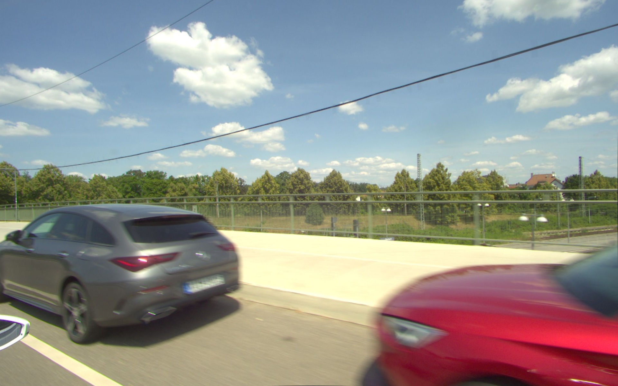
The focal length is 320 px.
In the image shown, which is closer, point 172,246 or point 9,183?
point 172,246

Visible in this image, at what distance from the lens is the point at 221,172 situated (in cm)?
7523

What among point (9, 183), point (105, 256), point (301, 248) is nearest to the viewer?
point (105, 256)

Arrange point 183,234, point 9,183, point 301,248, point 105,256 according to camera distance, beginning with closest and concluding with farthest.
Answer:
point 105,256
point 183,234
point 301,248
point 9,183

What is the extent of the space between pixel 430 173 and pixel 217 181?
48.2 m

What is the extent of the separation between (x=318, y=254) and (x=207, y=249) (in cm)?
350

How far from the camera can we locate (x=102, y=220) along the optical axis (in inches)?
143

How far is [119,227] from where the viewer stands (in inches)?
136

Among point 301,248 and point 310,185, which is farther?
point 310,185

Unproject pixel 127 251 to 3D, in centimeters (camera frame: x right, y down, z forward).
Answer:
(-185, 52, 322)

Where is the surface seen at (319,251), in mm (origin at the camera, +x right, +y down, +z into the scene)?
(230, 1137, 7081)

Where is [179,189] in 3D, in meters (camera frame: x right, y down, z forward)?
(-29.57, -2.13, 72.15)

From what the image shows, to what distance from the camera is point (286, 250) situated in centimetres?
733

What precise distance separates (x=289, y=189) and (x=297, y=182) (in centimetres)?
264

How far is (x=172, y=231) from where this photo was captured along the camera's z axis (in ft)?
11.7

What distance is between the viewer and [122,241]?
330cm

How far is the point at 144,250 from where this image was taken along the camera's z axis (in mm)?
3230

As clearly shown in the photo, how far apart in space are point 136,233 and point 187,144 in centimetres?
1082

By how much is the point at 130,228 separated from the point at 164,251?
1.49ft

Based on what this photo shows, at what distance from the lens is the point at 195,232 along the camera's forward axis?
3.82m

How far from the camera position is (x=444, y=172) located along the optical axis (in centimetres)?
6886

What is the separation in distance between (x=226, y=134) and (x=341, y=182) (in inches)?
2631

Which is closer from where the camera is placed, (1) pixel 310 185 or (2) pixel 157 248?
(2) pixel 157 248
